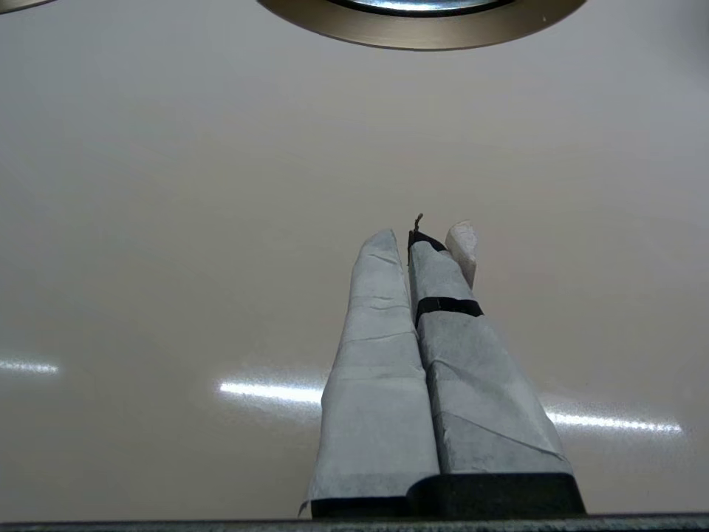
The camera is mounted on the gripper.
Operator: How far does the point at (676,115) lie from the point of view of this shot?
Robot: About 276 millimeters
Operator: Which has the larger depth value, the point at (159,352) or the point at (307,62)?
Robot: The point at (307,62)
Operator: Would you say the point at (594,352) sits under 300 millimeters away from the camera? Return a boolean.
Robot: True
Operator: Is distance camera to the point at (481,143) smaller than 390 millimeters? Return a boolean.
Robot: True
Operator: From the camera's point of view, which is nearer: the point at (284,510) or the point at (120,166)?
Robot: The point at (284,510)
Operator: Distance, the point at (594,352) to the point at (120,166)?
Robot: About 262 millimeters
